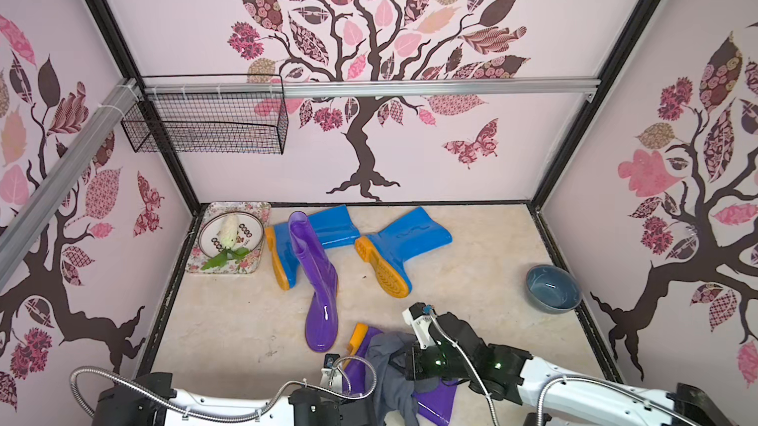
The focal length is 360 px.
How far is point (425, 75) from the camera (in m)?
0.94
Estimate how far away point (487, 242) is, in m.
1.13
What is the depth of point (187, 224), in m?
1.24
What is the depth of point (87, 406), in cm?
47.7
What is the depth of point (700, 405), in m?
0.44
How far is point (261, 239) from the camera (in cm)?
110.7
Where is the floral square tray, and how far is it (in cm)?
(229, 238), 108.3 cm
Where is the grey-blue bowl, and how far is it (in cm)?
(550, 289), 100.5 cm
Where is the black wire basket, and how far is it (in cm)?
(215, 109), 94.8 cm
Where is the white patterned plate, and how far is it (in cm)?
(250, 232), 113.9 cm
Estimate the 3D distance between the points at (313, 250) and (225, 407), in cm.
47.3
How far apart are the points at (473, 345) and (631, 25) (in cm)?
82.4
